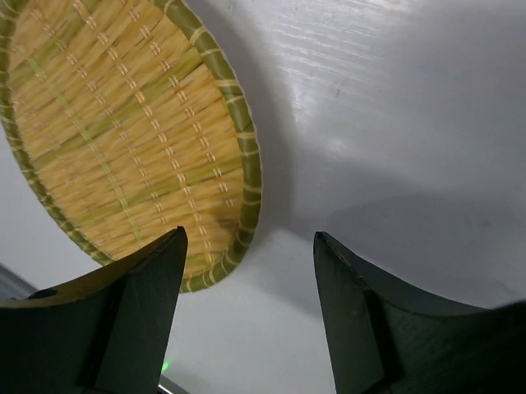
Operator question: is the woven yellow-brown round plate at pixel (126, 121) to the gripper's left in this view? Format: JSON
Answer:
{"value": true}
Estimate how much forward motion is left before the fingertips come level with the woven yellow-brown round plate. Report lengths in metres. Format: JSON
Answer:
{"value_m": 0.058}
